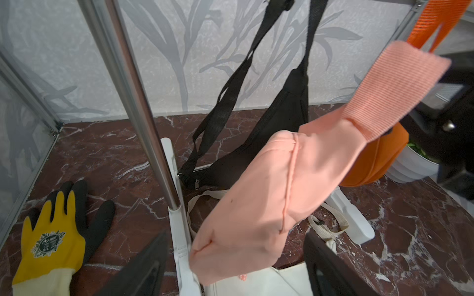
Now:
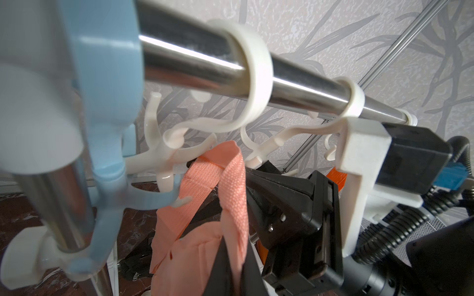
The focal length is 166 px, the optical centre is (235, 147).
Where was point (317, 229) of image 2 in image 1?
out of view
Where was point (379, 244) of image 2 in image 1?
moved
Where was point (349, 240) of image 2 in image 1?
out of view
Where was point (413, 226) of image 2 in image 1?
moved
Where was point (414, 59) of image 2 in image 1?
out of view
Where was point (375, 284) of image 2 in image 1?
out of view
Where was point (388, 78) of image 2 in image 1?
out of view
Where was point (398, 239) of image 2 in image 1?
moved
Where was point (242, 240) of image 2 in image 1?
moved
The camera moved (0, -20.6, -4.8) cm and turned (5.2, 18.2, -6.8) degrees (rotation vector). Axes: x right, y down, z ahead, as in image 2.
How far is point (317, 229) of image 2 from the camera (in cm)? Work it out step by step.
In image 1: out of view, so can't triangulate
Depth: about 13.1 cm
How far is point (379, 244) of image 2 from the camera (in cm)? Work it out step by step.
In image 1: it moved, so can't triangulate
Depth: about 11.2 cm
